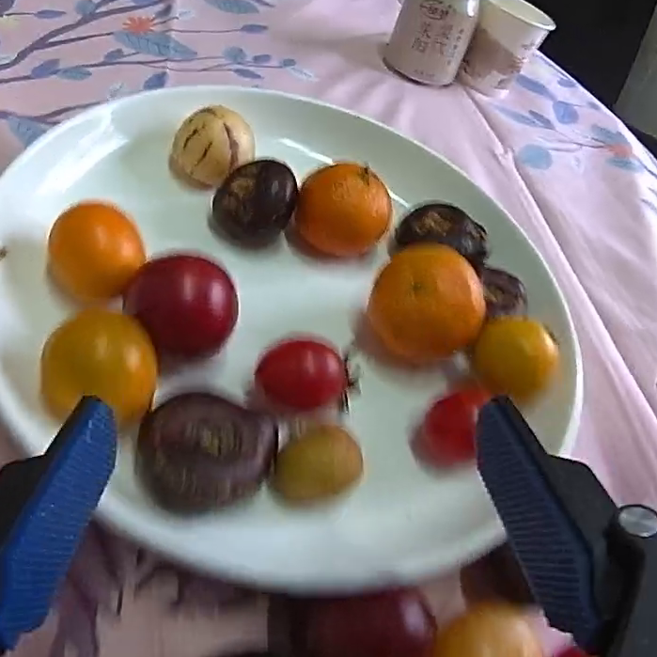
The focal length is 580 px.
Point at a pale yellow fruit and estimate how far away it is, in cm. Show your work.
Location: (211, 145)
Edges: (175, 171), (245, 120)
Size in pixels = √((245 − 175)² + (171 − 120)²) = 87 px
True size ≈ 4.3 cm
Depth = focal length × true size / size in pixels = 580 × 4.3 / 87 = 28.7 cm
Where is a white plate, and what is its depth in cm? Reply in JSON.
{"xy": [409, 523], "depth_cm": 18.2}
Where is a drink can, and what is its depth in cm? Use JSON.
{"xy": [435, 26], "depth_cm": 43.5}
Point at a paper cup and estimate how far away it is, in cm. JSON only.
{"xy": [508, 30], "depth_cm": 44.1}
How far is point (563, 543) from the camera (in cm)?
7.2
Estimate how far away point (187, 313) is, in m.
0.192
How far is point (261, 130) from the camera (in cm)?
31.3
